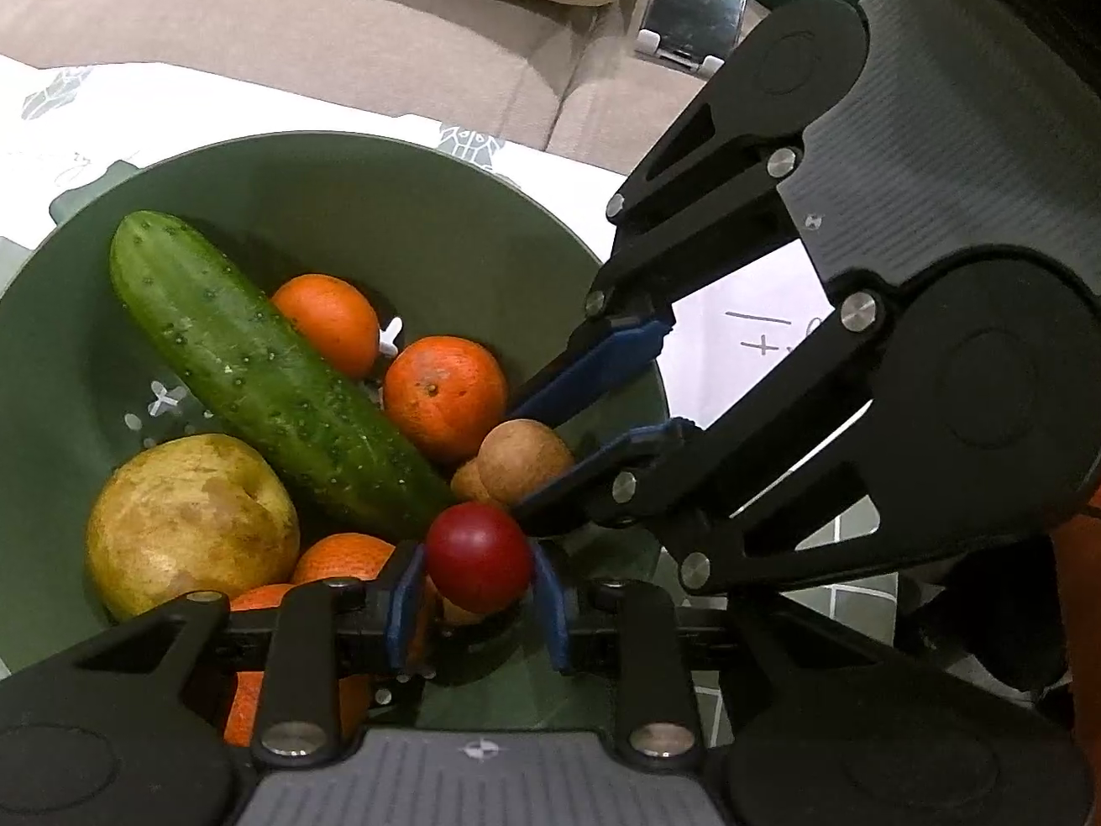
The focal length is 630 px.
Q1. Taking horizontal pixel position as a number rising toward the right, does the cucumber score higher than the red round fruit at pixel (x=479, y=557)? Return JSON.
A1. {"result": "no"}

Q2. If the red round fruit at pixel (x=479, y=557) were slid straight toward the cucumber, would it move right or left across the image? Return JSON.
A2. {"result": "left"}

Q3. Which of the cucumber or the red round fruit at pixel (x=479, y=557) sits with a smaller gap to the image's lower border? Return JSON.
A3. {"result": "the red round fruit"}

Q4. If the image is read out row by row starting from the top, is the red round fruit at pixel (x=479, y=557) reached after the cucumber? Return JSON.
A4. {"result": "yes"}

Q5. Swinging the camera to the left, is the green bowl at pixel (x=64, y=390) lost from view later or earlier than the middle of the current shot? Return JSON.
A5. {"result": "later"}

